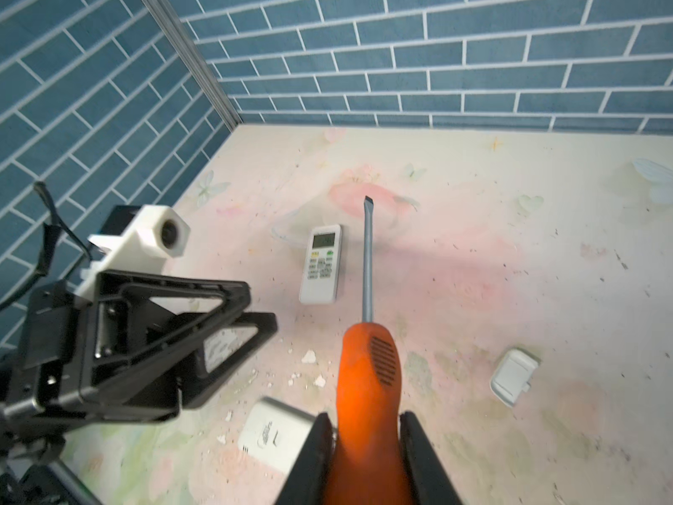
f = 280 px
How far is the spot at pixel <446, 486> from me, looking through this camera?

about 2.4 inches

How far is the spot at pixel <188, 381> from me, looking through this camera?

about 8.0 inches

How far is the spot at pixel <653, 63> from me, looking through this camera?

about 14.3 inches

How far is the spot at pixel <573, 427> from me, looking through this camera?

about 10.1 inches

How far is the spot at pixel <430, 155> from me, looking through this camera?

about 20.6 inches

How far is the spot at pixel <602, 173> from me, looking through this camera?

about 15.4 inches

